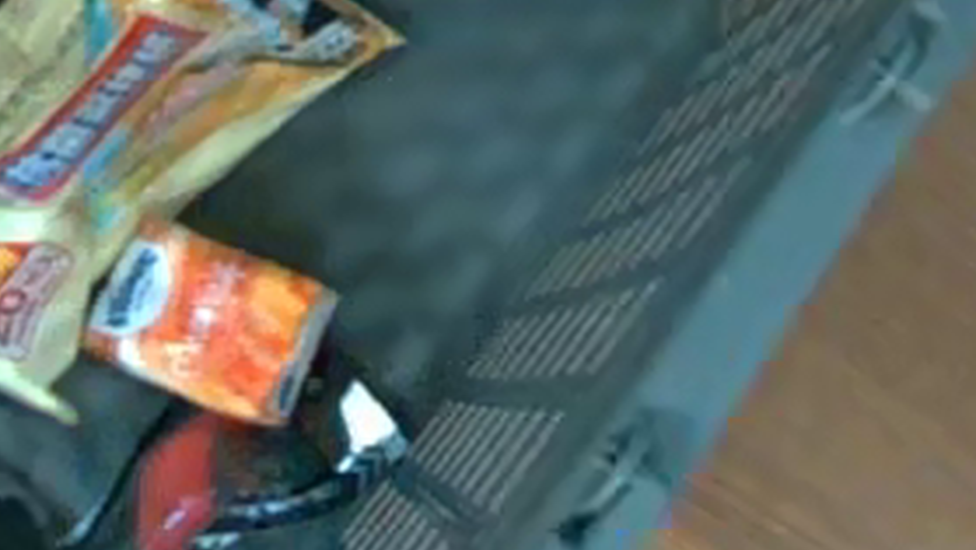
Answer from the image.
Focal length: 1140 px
<question>What's the small orange pack's width?
Options: 5.0 centimetres | 9.4 centimetres | 2.7 centimetres</question>
<answer>5.0 centimetres</answer>
<question>How much length does the small orange pack have?
Options: 7.2 centimetres | 1.8 centimetres | 0.9 centimetres | 3.6 centimetres</question>
<answer>7.2 centimetres</answer>
<question>How far is the yellow bag from where the picture was taken?
Options: 60.7 centimetres | 37.8 centimetres</question>
<answer>37.8 centimetres</answer>
<question>Camera distance of the basket?
Options: 23.4 centimetres | 32.8 centimetres | 45.9 centimetres | 16.7 centimetres</question>
<answer>23.4 centimetres</answer>
